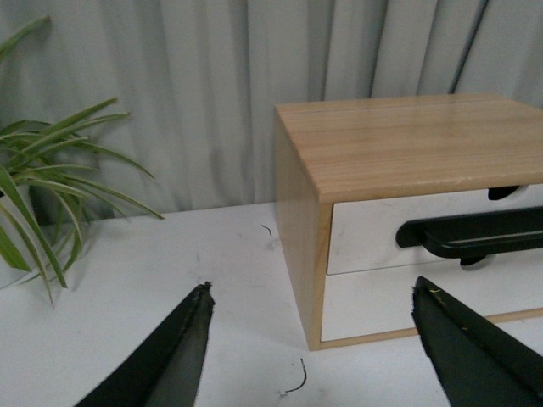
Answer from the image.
> Is the spot at pixel (311, 137) nearer the camera than the spot at pixel (500, 111), or is it the reverse? Return JSON.
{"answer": "spot at pixel (311, 137)"}
> what depth is the spot at pixel (251, 65) at
In inches, please. Return JSON.
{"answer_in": 18.9}
> Depth to the spot at pixel (282, 271), please. In inches, please. Return JSON.
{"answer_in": 19.0}
> Along the viewing direction, how far away is the spot at pixel (19, 27)? In inches, please. Return JSON.
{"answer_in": 16.6}
> I'd like to know the distance between the spot at pixel (282, 271) and the spot at pixel (251, 65). In inches, please. Return JSON.
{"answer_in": 11.7}
> What's the z-distance of the spot at pixel (443, 207) from the camera? In inches, please. Return JSON.
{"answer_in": 11.4}
